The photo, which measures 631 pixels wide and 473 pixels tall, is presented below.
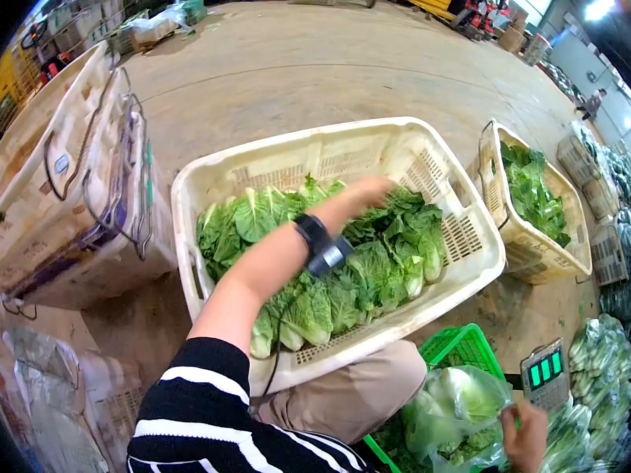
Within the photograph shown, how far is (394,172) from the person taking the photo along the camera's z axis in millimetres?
766

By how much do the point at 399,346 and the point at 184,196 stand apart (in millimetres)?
493

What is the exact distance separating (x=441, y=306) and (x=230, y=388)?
1.288ft

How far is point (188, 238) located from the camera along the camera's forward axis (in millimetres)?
425

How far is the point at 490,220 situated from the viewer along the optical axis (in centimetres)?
48.1

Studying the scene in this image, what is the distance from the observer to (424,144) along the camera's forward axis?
0.605 metres

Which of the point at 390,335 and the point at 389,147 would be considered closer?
the point at 390,335

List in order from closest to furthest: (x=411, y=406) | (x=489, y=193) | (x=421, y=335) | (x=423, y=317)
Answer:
(x=423, y=317), (x=411, y=406), (x=489, y=193), (x=421, y=335)

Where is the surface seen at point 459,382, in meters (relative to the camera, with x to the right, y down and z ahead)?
(0.345, 0.355, 0.428)

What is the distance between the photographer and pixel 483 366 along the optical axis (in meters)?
0.533

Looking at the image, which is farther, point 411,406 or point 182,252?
point 411,406

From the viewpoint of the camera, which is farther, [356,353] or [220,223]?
[220,223]

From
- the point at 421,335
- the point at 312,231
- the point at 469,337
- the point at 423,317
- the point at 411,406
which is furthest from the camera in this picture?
the point at 421,335

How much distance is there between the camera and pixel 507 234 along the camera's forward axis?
57.7cm

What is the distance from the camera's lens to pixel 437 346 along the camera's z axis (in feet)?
1.847

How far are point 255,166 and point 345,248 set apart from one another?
0.325 meters

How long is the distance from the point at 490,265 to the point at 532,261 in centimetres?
50.8

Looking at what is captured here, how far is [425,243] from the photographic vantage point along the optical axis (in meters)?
0.643

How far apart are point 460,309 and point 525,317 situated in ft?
1.594

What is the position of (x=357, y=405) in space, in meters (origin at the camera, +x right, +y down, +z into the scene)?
(0.065, 0.271, 0.315)

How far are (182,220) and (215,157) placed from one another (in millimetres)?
151

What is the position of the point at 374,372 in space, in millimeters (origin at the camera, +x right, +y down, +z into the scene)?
(93, 218, 336)

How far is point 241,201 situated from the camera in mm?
540
